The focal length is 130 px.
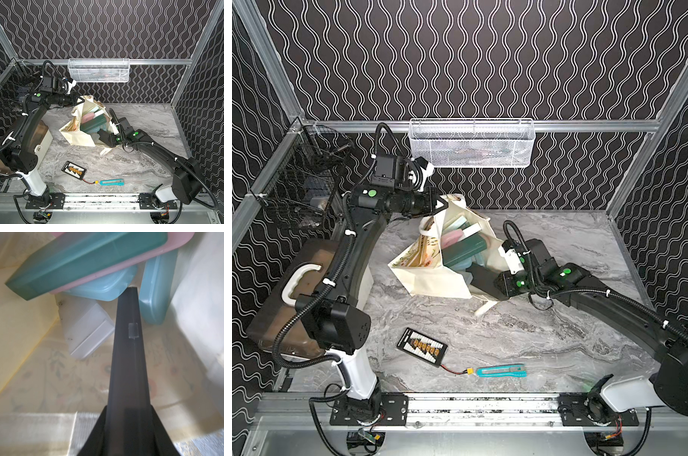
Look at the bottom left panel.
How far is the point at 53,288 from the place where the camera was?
5.10 inches

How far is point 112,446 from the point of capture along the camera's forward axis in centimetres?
6.4

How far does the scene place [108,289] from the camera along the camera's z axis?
0.13 metres

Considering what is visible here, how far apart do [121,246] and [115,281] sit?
5.7cm

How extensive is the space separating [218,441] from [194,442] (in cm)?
3.6

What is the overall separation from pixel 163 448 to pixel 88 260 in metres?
0.12

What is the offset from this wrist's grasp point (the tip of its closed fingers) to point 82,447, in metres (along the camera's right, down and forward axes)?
(-0.028, -0.003, -0.032)

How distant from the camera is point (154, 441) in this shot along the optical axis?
6.2cm

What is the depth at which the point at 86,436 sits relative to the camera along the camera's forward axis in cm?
14.2

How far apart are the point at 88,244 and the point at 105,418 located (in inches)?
4.44

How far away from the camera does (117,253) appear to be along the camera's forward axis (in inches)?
3.58

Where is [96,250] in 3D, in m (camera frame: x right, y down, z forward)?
(-0.010, -0.064, 0.093)

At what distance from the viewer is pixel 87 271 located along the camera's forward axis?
0.349 feet

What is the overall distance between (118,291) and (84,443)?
4.87 inches

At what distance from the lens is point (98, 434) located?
0.07 meters

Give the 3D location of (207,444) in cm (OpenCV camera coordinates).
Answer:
(15.4, 15.2, 18.4)

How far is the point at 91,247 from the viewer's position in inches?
3.64

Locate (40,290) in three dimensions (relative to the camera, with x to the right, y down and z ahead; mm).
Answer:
(-67, -48, 131)

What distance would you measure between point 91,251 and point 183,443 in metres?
0.28
